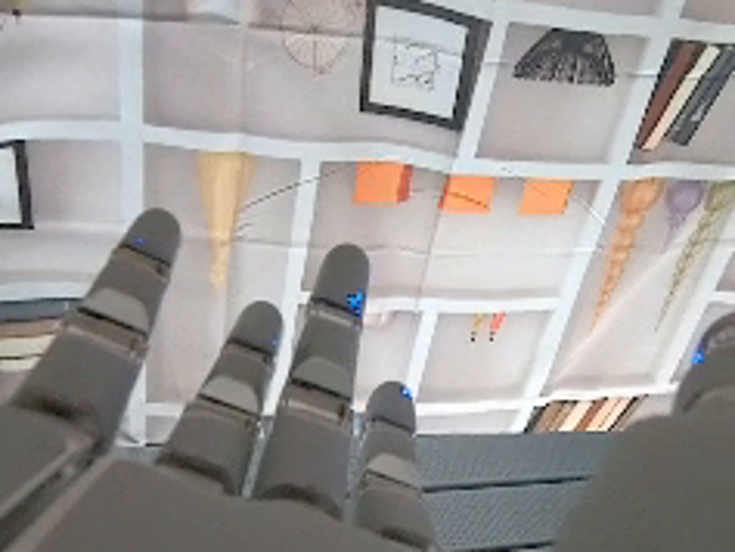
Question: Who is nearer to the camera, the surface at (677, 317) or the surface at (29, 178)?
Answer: For the surface at (677, 317) versus the surface at (29, 178), closer to the camera is the surface at (29, 178).

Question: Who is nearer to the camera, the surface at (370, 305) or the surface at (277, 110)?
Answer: For the surface at (370, 305) versus the surface at (277, 110), closer to the camera is the surface at (277, 110).

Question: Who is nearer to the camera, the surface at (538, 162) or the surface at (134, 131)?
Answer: For the surface at (538, 162) versus the surface at (134, 131), closer to the camera is the surface at (134, 131).

